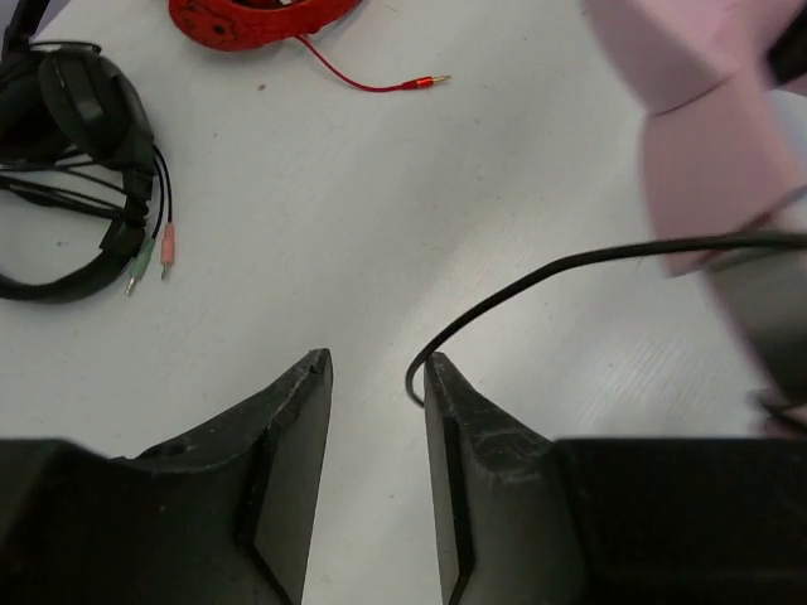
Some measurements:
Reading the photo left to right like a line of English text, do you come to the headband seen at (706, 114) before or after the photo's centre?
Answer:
After.
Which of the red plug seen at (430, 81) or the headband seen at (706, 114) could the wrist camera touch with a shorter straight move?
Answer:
The headband.
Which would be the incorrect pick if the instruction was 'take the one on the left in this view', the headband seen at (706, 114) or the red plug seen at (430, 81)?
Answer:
The headband.
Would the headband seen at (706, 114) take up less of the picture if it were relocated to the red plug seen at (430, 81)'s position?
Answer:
Yes.
